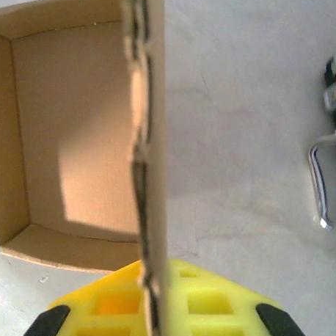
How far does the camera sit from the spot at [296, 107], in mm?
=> Somewhere near 349 millimetres.
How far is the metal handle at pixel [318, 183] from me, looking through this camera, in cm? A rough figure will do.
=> Looks like 33 centimetres.
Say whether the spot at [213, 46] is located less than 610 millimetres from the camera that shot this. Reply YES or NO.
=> YES
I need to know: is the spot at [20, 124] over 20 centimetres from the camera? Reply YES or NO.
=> YES
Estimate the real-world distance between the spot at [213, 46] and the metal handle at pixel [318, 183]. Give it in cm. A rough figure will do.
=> It's about 20 centimetres.
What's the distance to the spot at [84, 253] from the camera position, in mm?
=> It's roughly 247 millimetres from the lens.
